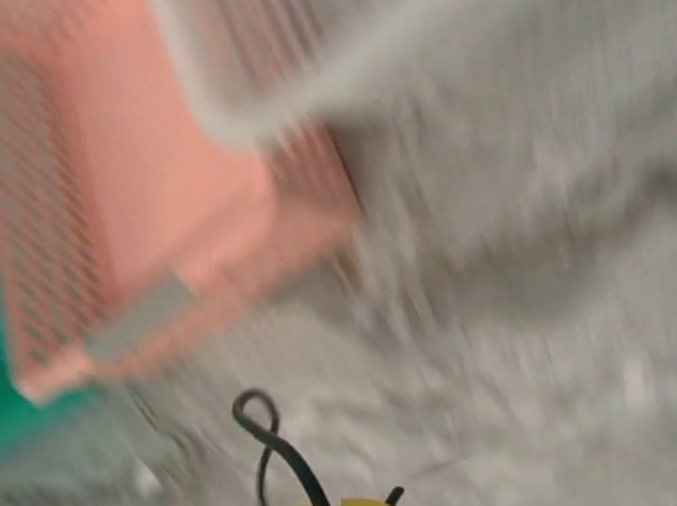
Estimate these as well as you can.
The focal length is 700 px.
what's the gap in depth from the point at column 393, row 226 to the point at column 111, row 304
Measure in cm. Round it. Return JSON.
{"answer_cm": 11}
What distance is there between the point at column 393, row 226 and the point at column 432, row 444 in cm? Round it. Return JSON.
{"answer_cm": 11}
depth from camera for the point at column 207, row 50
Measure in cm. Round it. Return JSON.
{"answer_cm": 30}
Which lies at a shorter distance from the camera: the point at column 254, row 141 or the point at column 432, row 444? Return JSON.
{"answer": "point at column 254, row 141"}
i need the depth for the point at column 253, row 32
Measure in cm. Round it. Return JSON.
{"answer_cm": 32}
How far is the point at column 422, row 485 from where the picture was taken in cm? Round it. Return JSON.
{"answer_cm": 32}
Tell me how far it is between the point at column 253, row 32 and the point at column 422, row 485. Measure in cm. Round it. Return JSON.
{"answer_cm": 22}
